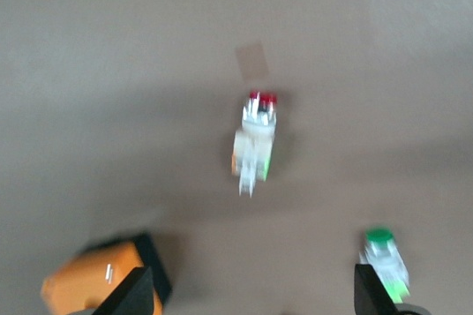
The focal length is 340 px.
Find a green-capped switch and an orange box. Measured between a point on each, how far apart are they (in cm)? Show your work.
Green-capped switch: pixel (385, 262), depth: about 30.6 cm
Orange box: pixel (93, 287), depth: about 28.0 cm
Gap in the image plane: about 24.9 cm
Depth gap = 30.6 - 28.0 = 2.6 cm
Straight-line distance = sqrt(gap in the image plane^2 + depth gap^2) = sqrt(24.9^2 + 2.6^2) = 25.0 cm
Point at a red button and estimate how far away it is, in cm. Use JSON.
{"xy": [255, 142], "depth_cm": 27.7}
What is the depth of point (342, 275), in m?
0.341
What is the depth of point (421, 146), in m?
0.303
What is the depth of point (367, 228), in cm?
32.6
